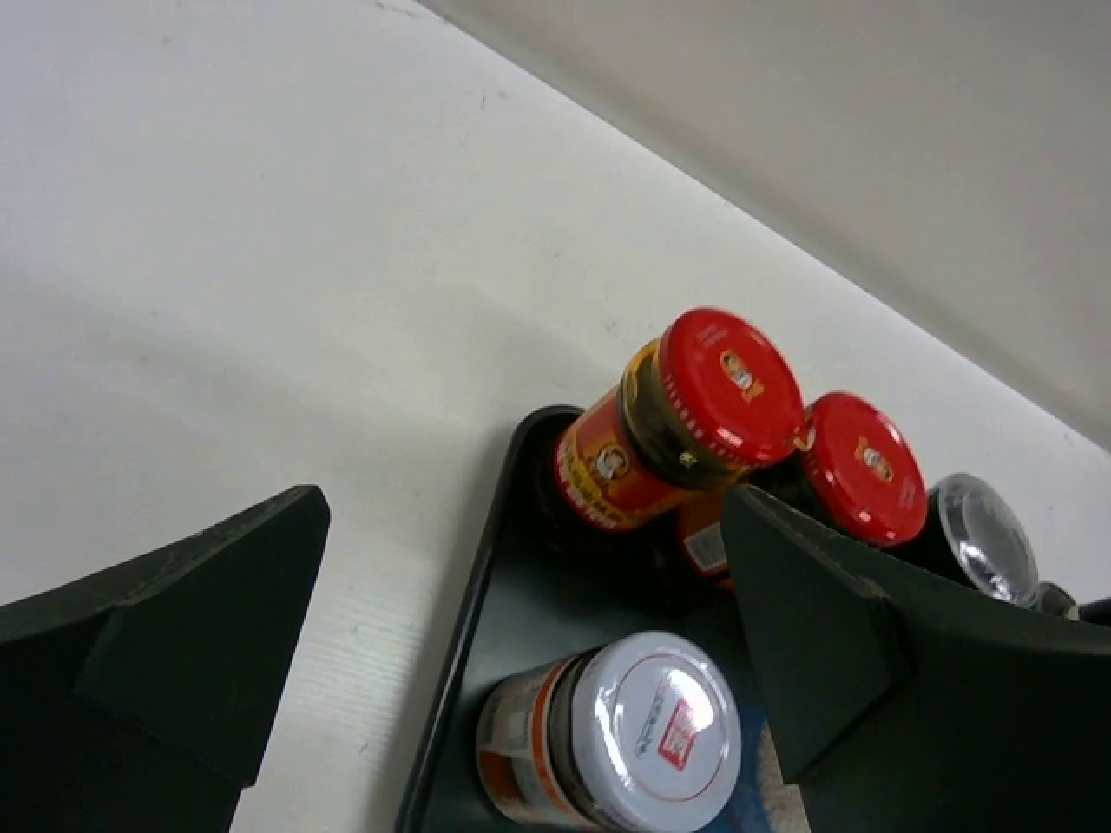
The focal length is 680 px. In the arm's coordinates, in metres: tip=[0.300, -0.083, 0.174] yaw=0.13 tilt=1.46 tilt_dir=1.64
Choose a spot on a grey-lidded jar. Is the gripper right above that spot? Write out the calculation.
Grey-lidded jar: at (974, 542)
Going straight down, the gripper lands at: (331, 656)
Gap right in the picture ≈ 0.232 m
Gap up in the picture ≈ 0.046 m
Picture right, in the arm's axes = (cos(yaw), sin(yaw)) = (cos(0.13), sin(0.13)) = (0.992, 0.130)
Picture up, in the arm's axes = (-sin(yaw), cos(yaw)) = (-0.130, 0.992)
Move = gap right × picture right + gap up × picture up = 0.232 × (0.992, 0.130) + 0.046 × (-0.130, 0.992) = (0.224, 0.076) m
Goal = tip + move = (0.300, -0.083) + (0.224, 0.076) = (0.524, -0.007) m
Length of the move = √(0.224² + 0.076²) = 0.237 m
Lined up (within 0.02 m)? 0.237 ≥ 0.02, so no
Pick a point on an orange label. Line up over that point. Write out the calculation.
Orange label: at (611, 490)
Going straight down, the gripper lands at: (331, 656)
Gap right in the picture ≈ 0.089 m
Gap up in the picture ≈ 0.064 m
Picture right, in the arm's axes = (cos(yaw), sin(yaw)) = (cos(0.13), sin(0.13)) = (0.992, 0.130)
Picture up, in the arm's axes = (-sin(yaw), cos(yaw)) = (-0.130, 0.992)
Move = gap right × picture right + gap up × picture up = 0.089 × (0.992, 0.130) + 0.064 × (-0.130, 0.992) = (0.080, 0.075) m
Goal = tip + move = (0.300, -0.083) + (0.080, 0.075) = (0.380, -0.008) m
Length of the move = √(0.080² + 0.075²) = 0.110 m
Lined up before the move (within 0.02 m)? 0.110 ≥ 0.02, so no
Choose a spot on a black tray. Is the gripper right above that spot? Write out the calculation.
Black tray: at (542, 606)
Going straight down, the gripper lands at: (331, 656)
Gap right in the picture ≈ 0.094 m
Gap up in the picture ≈ 0.034 m
Picture right, in the arm's axes = (cos(yaw), sin(yaw)) = (cos(0.13), sin(0.13)) = (0.992, 0.130)
Picture up, in the arm's axes = (-sin(yaw), cos(yaw)) = (-0.130, 0.992)
Move = gap right × picture right + gap up × picture up = 0.094 × (0.992, 0.130) + 0.034 × (-0.130, 0.992) = (0.089, 0.046) m
Goal = tip + move = (0.300, -0.083) + (0.089, 0.046) = (0.389, -0.037) m
Length of the move = √(0.089² + 0.046²) = 0.100 m
Lined up (within 0.02 m)? 0.100 ≥ 0.02, so no
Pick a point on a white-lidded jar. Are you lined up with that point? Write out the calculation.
White-lidded jar: at (615, 736)
Going straight down, the gripper lands at: (331, 656)
Gap right in the picture ≈ 0.070 m
Gap up in the picture ≈ -0.035 m
Picture right, in the arm's axes = (cos(yaw), sin(yaw)) = (cos(0.13), sin(0.13)) = (0.992, 0.130)
Picture up, in the arm's axes = (-sin(yaw), cos(yaw)) = (-0.130, 0.992)
Move = gap right × picture right + gap up × picture up = 0.070 × (0.992, 0.130) + (-0.035) × (-0.130, 0.992) = (0.074, -0.026) m
Goal = tip + move = (0.300, -0.083) + (0.074, -0.026) = (0.374, -0.109) m
Length of the move = √(0.074² + (-0.026)²) = 0.078 m
Lined up (within 0.02 m)? 0.078 ≥ 0.02, so no
